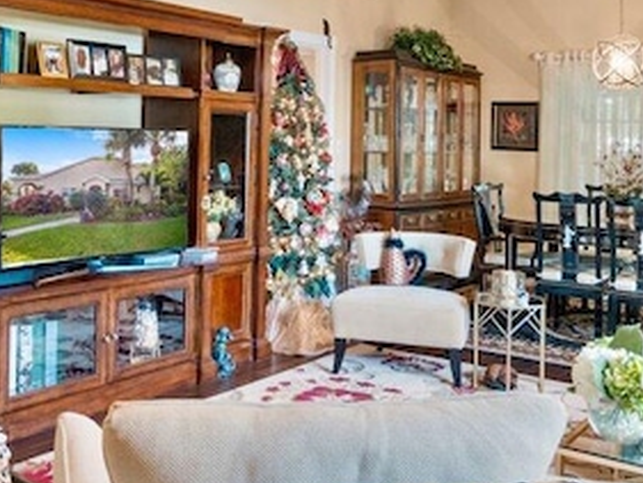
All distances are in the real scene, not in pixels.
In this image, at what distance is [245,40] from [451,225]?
335cm

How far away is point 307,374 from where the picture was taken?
191 inches

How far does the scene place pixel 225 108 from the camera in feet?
15.7

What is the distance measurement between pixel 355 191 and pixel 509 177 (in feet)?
6.39

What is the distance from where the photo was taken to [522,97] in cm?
773

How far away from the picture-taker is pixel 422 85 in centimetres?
696

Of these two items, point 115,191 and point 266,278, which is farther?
point 266,278

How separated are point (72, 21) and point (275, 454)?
352cm

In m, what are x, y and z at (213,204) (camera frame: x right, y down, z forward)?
(-0.66, -0.23, 4.82)

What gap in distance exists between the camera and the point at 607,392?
250cm

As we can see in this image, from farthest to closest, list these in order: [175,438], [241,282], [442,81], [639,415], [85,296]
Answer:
[442,81] → [241,282] → [85,296] → [639,415] → [175,438]

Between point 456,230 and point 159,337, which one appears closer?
point 159,337

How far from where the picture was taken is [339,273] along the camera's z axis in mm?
6473

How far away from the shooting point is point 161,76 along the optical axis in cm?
451

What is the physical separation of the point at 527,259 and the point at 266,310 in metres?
2.47

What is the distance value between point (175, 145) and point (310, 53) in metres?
2.18

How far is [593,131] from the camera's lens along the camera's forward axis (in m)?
7.37

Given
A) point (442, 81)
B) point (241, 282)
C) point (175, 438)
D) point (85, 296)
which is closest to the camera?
point (175, 438)

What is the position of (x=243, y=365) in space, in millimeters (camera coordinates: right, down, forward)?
(-495, 761, 5056)

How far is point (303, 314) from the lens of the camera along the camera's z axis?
5452 millimetres

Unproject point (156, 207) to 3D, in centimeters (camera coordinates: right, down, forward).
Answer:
(-94, -20, 447)

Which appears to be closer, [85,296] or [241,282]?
[85,296]

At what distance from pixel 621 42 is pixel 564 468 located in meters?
4.37
